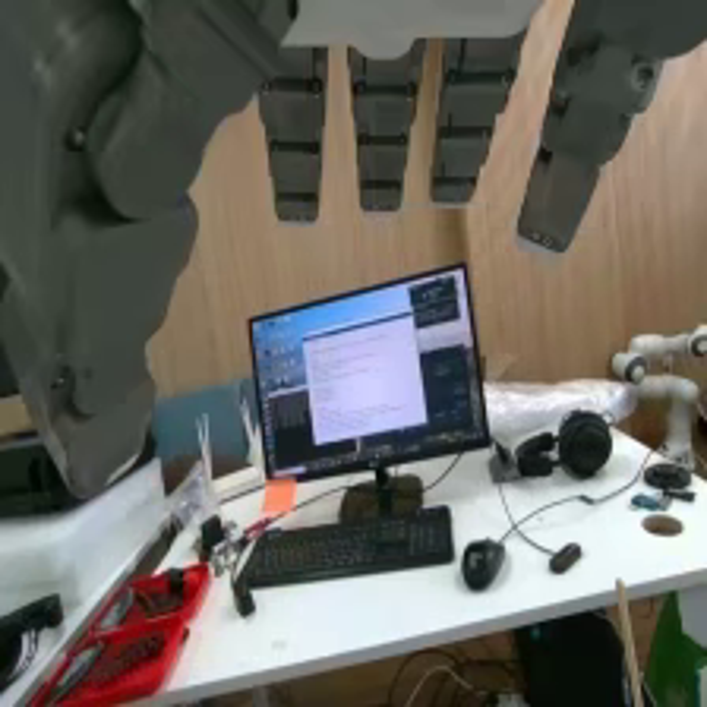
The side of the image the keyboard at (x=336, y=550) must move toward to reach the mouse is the right.
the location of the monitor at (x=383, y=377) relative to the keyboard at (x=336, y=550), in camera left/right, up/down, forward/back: 10.5 centimetres to the right, 26.4 centimetres up and 13.1 centimetres forward
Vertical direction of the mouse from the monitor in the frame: down
